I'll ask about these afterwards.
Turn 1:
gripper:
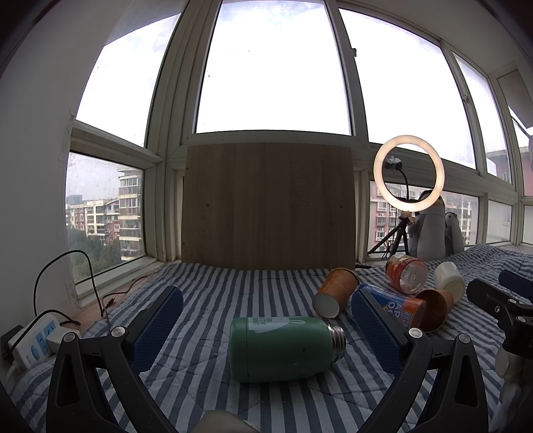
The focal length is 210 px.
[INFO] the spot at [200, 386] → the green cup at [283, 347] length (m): 0.10
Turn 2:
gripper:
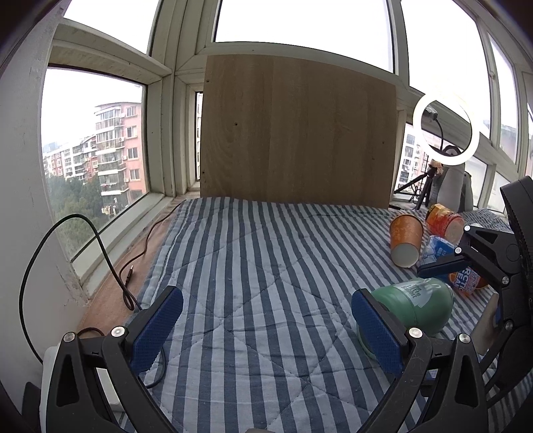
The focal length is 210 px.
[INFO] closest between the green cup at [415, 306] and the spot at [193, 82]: green cup at [415, 306]
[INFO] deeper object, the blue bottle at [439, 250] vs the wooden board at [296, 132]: wooden board
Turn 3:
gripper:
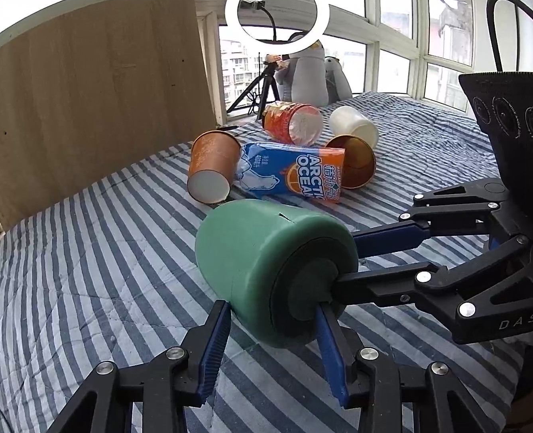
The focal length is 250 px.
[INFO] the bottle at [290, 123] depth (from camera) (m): 0.40
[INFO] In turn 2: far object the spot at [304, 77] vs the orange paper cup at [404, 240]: spot at [304, 77]
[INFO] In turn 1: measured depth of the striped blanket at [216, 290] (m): 0.43
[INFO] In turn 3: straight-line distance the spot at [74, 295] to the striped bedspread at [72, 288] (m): 0.01
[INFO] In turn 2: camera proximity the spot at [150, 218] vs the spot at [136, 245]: spot at [136, 245]
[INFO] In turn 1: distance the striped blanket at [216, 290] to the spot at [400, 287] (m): 0.41
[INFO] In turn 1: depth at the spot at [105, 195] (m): 0.43
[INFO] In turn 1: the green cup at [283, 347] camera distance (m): 0.17
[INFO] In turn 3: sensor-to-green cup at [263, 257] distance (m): 0.10
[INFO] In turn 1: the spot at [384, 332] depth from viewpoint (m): 0.07
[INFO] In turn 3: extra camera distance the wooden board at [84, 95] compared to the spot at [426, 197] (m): 0.19
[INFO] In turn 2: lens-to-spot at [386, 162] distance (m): 0.51
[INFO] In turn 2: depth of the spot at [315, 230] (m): 0.39
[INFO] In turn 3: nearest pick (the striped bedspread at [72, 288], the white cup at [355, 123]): striped bedspread
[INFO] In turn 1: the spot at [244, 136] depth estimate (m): 0.64
